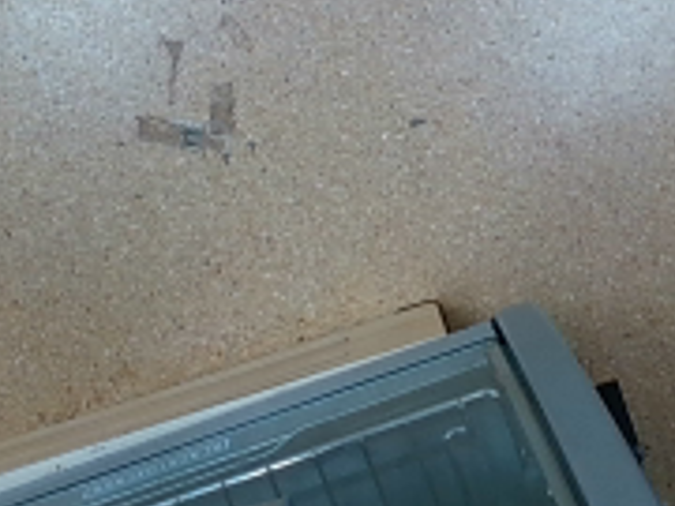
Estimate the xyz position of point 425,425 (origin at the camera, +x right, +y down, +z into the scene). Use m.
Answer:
(0.032, 0.063, 0.418)

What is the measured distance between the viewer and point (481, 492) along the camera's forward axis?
0.422 meters

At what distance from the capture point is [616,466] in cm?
33.8

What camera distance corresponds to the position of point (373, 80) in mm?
525

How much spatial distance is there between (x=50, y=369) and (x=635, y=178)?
0.290m

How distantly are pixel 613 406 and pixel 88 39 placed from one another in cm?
29.9

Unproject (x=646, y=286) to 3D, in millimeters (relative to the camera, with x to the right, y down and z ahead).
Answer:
(146, 16, 541)

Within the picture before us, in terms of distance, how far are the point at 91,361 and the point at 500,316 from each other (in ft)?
0.671

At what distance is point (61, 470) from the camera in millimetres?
486

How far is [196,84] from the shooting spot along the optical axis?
0.526 metres

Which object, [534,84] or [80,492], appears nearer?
[80,492]

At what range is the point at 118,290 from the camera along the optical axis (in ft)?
1.781

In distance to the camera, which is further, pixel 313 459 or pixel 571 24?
pixel 571 24

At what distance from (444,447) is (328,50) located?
0.649 ft

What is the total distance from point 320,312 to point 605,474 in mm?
228

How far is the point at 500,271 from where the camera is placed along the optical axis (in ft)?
1.771

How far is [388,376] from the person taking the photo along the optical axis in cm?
46.0

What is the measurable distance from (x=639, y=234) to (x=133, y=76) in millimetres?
244

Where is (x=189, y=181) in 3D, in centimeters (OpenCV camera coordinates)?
(-6.8, -3.3, 53.3)

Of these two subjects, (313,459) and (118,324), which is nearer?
(313,459)

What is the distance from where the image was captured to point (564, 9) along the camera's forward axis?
1.702 feet
